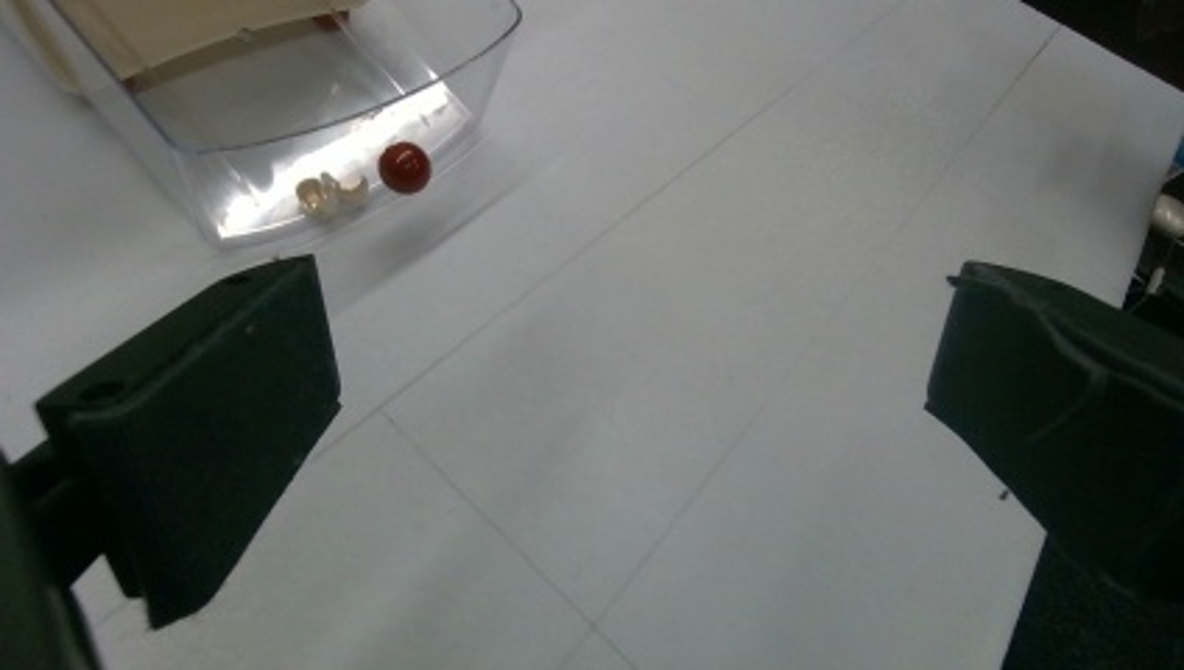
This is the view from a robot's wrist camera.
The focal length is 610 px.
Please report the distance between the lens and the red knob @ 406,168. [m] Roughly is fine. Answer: It's about 0.20 meters away.
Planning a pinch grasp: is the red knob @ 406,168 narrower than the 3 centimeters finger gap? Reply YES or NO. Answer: YES
